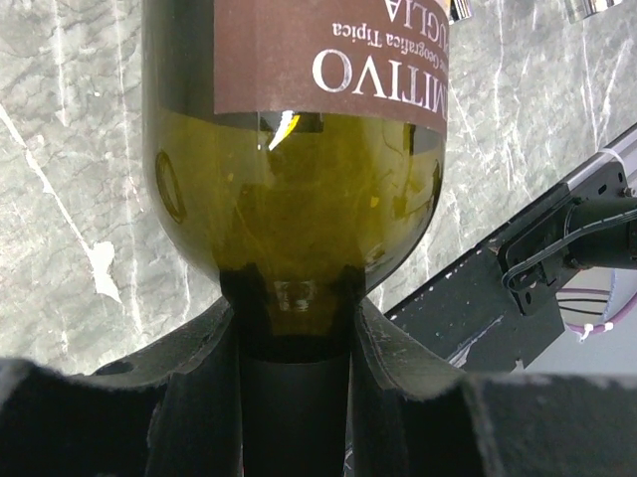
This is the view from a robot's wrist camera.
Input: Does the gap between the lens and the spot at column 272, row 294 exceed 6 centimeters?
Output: Yes
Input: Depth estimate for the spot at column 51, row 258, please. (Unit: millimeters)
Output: 217 millimeters
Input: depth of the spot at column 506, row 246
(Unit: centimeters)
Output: 36.7 centimeters
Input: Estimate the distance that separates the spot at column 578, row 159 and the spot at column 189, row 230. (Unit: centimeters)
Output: 44.5 centimeters
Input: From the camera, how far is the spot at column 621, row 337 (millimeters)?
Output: 459 millimeters
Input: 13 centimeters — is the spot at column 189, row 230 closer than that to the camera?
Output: Yes
